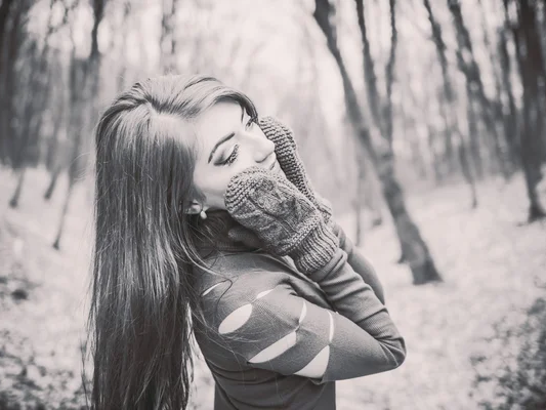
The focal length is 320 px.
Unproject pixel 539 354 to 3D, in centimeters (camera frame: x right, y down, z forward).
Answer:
(265, 148, 324)

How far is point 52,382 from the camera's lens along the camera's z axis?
3.15 meters

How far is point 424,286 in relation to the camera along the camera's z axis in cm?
556

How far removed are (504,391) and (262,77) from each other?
11651mm

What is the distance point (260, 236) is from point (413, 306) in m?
4.74

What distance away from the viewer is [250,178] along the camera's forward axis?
3.40ft

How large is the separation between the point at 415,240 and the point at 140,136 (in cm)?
548

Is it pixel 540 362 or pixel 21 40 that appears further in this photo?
pixel 21 40

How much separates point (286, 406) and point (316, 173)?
17.9m

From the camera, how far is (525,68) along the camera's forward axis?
524 centimetres

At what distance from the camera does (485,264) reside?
5.88 m

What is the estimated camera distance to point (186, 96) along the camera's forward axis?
1.12m

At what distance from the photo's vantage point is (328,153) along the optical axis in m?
14.5

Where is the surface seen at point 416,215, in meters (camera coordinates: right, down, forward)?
(6.01, 0.45, 13.62)

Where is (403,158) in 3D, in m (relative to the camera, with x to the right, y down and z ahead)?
(9.80, -3.51, 24.45)

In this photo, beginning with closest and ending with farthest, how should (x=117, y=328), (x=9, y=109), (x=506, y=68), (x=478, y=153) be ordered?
(x=117, y=328) < (x=506, y=68) < (x=9, y=109) < (x=478, y=153)

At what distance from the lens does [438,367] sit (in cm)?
356

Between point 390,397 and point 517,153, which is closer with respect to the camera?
point 390,397

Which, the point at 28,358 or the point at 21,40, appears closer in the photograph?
the point at 28,358

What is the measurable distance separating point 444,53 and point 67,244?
10.1 metres

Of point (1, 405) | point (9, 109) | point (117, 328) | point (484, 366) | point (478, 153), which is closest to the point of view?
point (117, 328)

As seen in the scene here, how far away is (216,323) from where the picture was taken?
1.01 meters

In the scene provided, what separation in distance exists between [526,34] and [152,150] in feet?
17.1
